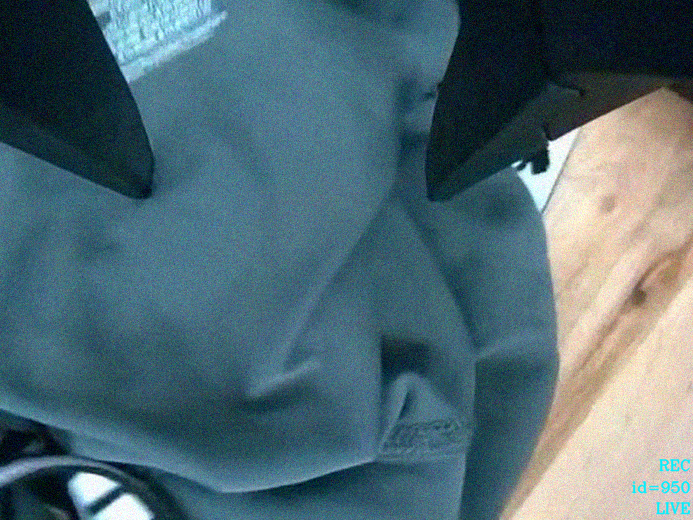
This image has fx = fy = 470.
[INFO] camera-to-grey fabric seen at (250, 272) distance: 0.109 m
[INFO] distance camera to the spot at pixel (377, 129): 0.116 m
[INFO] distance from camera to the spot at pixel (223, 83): 0.120 m
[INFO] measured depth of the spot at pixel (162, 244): 0.109 m
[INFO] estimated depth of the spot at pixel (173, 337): 0.108 m
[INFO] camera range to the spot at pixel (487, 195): 0.124 m
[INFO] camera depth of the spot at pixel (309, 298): 0.109 m
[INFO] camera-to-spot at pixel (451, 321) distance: 0.119 m
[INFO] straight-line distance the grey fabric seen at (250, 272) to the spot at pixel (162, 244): 0.022 m
